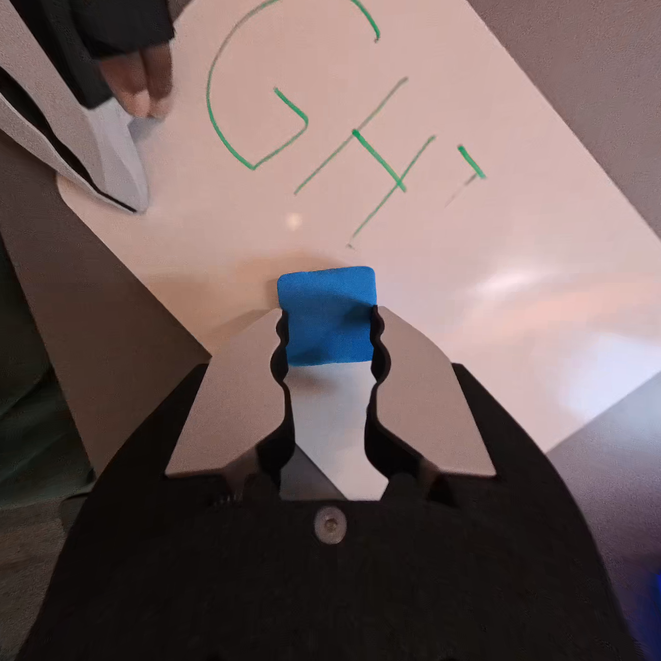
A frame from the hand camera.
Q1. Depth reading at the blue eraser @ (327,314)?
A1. 14.2 cm

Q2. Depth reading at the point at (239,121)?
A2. 15.4 cm

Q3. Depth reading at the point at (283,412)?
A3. 7.5 cm

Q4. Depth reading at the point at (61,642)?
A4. 3.9 cm

